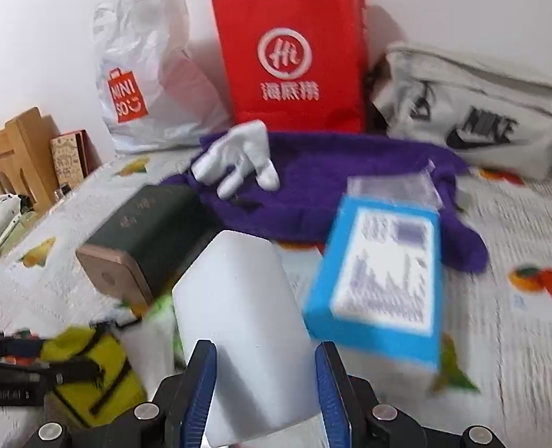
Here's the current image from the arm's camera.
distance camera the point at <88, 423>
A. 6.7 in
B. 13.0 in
A
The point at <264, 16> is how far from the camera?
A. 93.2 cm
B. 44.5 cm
B
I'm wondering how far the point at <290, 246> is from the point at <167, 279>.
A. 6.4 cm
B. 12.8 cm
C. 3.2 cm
B
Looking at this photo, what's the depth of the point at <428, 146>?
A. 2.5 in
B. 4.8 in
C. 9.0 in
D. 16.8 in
D
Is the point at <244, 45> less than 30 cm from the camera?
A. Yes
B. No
B
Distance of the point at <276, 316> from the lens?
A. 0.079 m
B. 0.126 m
B
